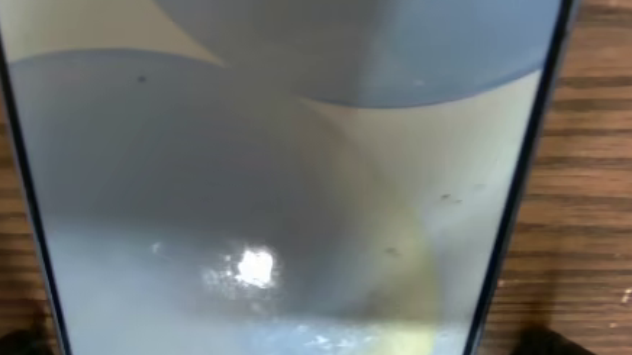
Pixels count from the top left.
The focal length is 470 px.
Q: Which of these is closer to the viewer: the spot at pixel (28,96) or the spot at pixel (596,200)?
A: the spot at pixel (28,96)
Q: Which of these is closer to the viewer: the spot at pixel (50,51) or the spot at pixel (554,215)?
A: the spot at pixel (50,51)
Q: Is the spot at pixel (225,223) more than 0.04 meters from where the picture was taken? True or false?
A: true
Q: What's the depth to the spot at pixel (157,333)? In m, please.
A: 0.089 meters
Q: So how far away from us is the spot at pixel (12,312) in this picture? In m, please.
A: 0.089 meters
